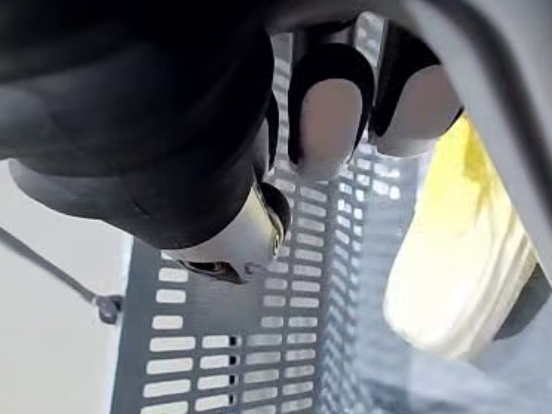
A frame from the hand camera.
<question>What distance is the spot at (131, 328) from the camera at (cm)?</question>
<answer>28 centimeters.</answer>
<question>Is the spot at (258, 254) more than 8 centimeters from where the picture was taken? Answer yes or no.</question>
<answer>yes</answer>
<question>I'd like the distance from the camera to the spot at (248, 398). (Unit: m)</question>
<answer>I'd estimate 0.32 meters.</answer>
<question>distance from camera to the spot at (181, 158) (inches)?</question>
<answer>Looks like 3 inches.</answer>
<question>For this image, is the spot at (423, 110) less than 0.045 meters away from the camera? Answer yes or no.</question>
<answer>no</answer>
